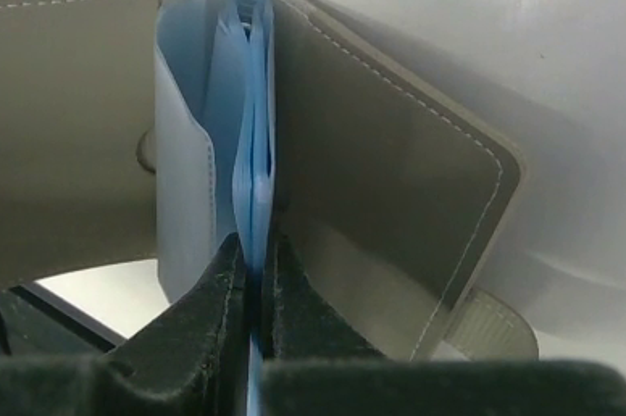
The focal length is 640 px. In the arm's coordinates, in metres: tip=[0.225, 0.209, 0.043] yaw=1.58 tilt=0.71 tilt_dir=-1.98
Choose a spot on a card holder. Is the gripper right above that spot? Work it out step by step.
Card holder: pixel (26, 84)
Spot straight below the gripper: (306, 210)
Offset right in the picture ~ -0.058 m
Offset up in the picture ~ 0.032 m
Picture right, in the arm's axes = (cos(yaw), sin(yaw)) = (cos(1.58), sin(1.58)) = (-0.009, 1.000)
Picture up, in the arm's axes = (-sin(yaw), cos(yaw)) = (-1.000, -0.009)
Move = offset right * picture right + offset up * picture up = -0.058 * (-0.009, 1.000) + 0.032 * (-1.000, -0.009) = (-0.031, -0.058) m
Goal = tip + move = (0.225, 0.209) + (-0.031, -0.058) = (0.194, 0.151) m
Length of the move = sqrt((-0.031)**2 + (-0.058)**2) = 0.066 m
Lined up (within 0.02 m)? 0.066 >= 0.02, so no
